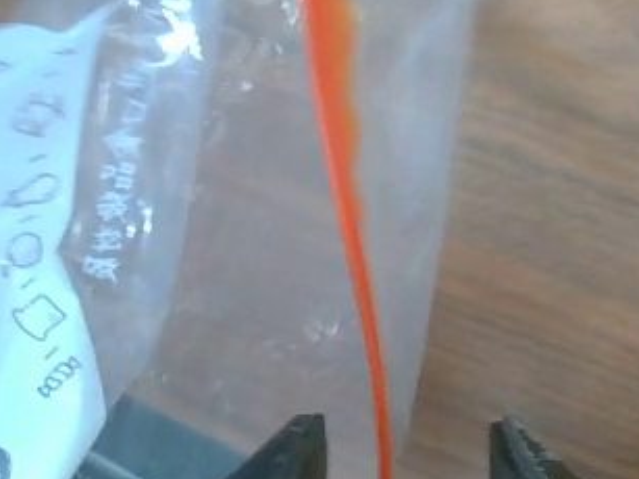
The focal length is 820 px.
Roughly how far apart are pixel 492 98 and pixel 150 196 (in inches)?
5.54

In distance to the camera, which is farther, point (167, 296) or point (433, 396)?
point (167, 296)

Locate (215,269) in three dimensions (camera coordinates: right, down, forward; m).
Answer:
(-0.039, 0.012, 0.321)

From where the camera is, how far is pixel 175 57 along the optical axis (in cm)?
33.7

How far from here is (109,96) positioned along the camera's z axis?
34.7 centimetres

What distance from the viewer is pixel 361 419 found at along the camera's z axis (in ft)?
0.936

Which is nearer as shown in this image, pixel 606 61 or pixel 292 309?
pixel 606 61

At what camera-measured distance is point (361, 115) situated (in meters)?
0.296

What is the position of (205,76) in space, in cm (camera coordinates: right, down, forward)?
(-4.3, -6.2, 33.0)

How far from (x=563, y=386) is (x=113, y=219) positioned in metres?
0.190

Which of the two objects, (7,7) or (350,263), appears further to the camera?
(7,7)

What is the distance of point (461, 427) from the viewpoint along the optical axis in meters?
0.268

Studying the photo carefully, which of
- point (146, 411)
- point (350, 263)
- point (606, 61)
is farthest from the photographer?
point (146, 411)

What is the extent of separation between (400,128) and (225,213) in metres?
0.077

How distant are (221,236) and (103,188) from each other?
0.057 m

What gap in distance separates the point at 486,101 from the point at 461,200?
0.113 ft

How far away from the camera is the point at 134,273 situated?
0.337 meters

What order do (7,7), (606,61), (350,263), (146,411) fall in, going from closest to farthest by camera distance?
1. (606,61)
2. (350,263)
3. (146,411)
4. (7,7)

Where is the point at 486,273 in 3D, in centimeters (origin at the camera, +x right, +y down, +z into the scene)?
(5.6, 1.1, 27.1)

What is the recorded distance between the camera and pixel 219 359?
316 mm

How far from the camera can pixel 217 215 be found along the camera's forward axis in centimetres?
32.3

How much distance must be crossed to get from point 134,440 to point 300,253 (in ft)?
0.342

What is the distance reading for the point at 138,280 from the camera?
0.336 meters
